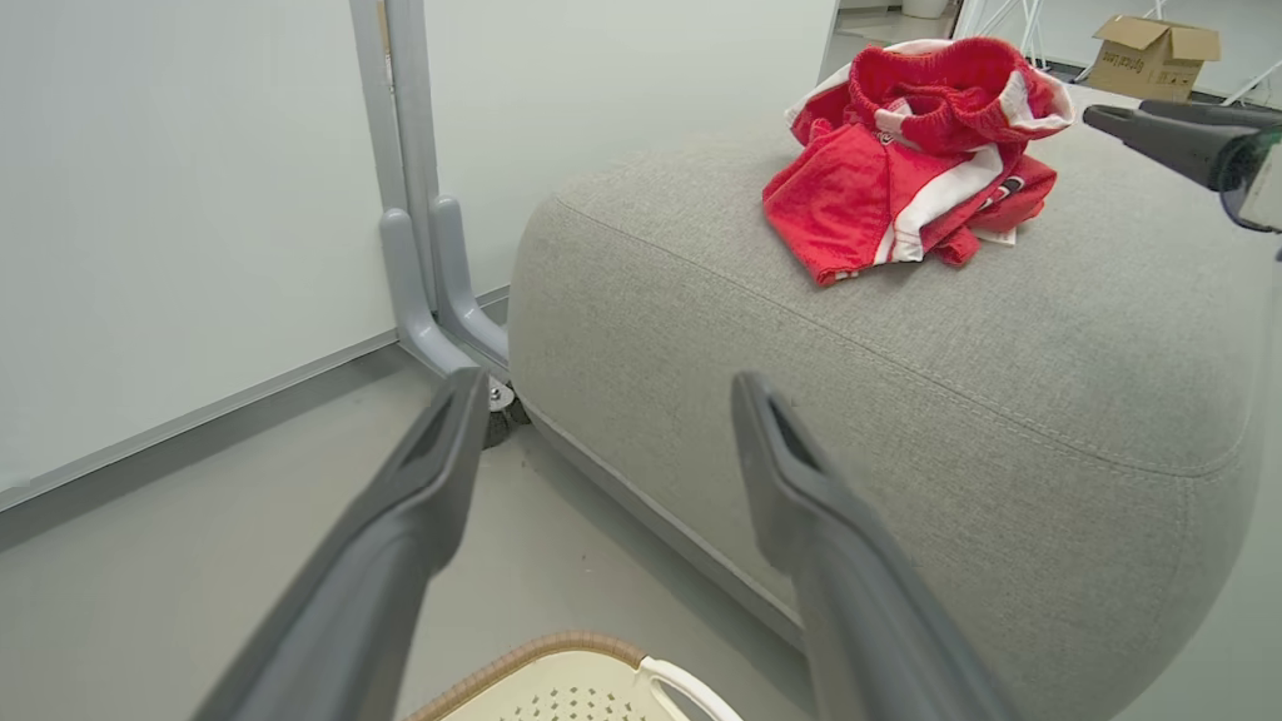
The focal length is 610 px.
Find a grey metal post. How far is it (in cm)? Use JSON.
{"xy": [413, 150], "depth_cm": 72.0}
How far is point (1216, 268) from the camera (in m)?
0.42
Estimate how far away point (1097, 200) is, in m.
0.50
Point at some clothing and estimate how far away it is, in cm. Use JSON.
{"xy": [904, 163], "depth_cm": 40.0}
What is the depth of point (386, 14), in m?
0.63
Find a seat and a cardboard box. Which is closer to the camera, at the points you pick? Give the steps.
Seat: at (980, 351), depth ≈ 35.4 cm
Cardboard box: at (1156, 51), depth ≈ 256.5 cm
Compare the depths: 35.4 < 256.5
Closer: seat
